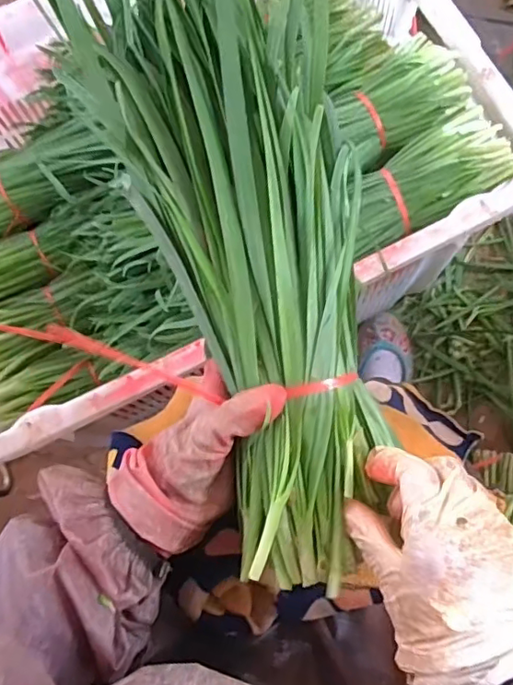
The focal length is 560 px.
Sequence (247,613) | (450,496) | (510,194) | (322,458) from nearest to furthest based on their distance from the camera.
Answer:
(450,496) < (322,458) < (247,613) < (510,194)

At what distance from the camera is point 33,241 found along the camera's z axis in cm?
67.1

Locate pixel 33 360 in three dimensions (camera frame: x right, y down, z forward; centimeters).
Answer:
(-24.2, 1.9, 62.8)

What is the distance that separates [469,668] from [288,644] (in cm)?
17.8

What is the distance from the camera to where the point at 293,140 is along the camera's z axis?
32.3 cm

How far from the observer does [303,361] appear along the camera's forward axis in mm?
314

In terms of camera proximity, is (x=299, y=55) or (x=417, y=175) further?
(x=417, y=175)

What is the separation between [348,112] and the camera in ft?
1.920

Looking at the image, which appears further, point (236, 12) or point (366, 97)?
point (366, 97)

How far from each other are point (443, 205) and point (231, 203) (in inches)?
12.89

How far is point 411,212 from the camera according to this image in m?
0.570

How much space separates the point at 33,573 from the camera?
29.4 centimetres

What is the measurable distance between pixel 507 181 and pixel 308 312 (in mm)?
365

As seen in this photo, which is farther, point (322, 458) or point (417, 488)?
point (322, 458)

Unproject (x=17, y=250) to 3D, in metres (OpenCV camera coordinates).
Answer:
(-0.277, -0.107, 0.674)

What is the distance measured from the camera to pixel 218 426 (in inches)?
12.45

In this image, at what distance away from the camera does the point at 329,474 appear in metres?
0.310

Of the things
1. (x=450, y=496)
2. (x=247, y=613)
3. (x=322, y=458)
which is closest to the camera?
(x=450, y=496)

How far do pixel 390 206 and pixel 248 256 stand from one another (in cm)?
30.0

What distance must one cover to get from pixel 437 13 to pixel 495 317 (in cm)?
44.0

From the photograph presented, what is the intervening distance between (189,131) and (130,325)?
29.5 cm

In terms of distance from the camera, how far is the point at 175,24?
1.049ft

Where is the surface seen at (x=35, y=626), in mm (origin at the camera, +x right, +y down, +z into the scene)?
(-111, 144, 289)
